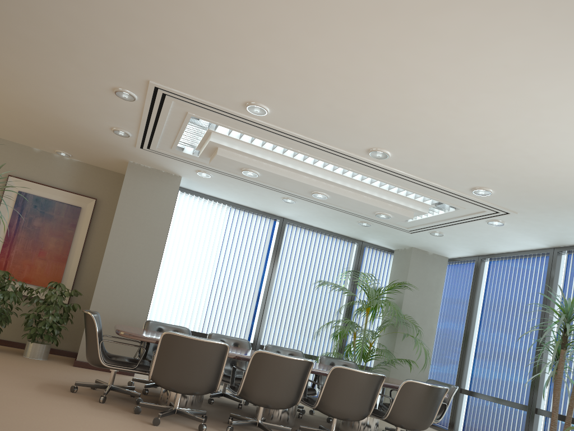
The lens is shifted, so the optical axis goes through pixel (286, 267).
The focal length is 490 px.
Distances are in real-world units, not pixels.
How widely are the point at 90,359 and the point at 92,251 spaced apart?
327 cm

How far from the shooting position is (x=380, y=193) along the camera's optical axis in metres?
6.17

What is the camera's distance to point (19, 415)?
12.7 ft

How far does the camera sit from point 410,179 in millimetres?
5562

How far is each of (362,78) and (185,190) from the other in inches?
196

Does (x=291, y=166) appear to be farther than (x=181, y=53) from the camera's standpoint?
Yes

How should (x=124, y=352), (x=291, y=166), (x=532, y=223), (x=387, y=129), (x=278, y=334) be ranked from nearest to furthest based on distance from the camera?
(x=387, y=129) → (x=291, y=166) → (x=532, y=223) → (x=124, y=352) → (x=278, y=334)

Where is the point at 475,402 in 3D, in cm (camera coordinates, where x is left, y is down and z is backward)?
(-303, 216, -796)

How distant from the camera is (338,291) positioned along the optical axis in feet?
27.5

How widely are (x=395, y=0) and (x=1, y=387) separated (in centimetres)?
465

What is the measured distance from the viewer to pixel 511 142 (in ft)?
13.9

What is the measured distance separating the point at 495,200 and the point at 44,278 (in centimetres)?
650

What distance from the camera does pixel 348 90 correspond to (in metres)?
3.95

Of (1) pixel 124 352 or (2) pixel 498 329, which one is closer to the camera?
(1) pixel 124 352

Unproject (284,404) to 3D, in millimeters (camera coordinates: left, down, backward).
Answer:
(25, 1345, -4868)

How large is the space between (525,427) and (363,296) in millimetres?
3596

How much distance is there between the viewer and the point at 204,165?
6.66 meters

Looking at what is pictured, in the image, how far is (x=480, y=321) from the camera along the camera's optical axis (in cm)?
829

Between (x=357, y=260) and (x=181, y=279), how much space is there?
10.7ft

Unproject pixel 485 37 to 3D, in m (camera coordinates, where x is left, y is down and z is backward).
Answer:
(-1.20, -1.40, -3.00)

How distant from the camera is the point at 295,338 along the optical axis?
29.0 feet

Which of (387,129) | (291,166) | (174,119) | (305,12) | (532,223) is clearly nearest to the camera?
(305,12)

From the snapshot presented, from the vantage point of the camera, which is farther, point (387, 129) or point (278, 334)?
point (278, 334)
